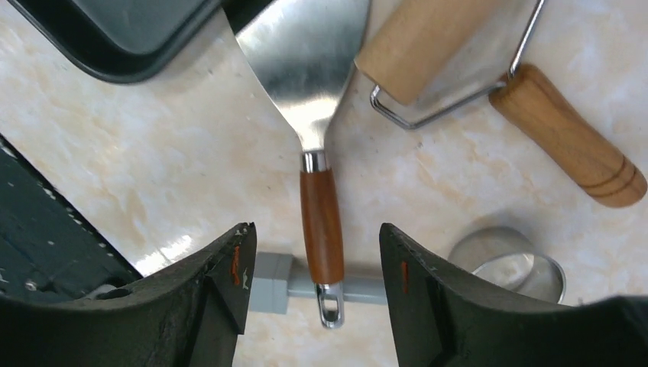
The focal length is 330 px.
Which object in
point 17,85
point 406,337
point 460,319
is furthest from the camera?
point 17,85

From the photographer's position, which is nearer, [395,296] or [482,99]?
[395,296]

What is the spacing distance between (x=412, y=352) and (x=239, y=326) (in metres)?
0.07

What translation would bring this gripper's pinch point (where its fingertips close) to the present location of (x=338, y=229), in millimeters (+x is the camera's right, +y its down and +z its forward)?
(14, 8, 69)

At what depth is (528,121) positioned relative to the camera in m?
0.18

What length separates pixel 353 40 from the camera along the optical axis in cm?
19.6

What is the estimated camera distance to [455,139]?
21.8cm

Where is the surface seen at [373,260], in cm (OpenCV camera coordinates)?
(3.8, 5.8, 25.8)

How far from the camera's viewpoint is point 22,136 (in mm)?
233

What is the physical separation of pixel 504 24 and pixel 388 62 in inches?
3.28

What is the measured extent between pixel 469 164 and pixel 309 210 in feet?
0.37

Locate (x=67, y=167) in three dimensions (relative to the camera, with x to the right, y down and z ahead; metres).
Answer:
(-0.189, -0.013, 0.241)

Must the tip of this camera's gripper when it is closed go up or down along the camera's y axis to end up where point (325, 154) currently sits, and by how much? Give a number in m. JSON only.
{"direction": "up", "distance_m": 0.041}

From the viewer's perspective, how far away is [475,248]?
0.765ft

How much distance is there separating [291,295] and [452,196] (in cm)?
13.7

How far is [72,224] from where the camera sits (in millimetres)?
258

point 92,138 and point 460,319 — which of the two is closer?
point 460,319

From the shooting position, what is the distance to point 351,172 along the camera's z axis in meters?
0.23

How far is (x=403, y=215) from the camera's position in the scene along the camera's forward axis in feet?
0.79

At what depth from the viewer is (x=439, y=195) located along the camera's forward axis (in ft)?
0.77

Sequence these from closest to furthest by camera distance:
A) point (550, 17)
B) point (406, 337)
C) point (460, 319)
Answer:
point (460, 319) < point (406, 337) < point (550, 17)

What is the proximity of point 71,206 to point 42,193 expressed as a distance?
21 mm

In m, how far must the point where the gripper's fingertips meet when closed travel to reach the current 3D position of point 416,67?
0.10

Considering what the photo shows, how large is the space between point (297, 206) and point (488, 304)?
0.19 meters

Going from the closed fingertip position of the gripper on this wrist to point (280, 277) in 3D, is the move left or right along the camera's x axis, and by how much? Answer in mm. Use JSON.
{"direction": "left", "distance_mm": 27}

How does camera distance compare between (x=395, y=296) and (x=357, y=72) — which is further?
(x=357, y=72)

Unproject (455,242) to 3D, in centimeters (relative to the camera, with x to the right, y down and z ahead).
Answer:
(9.9, 4.3, 24.8)
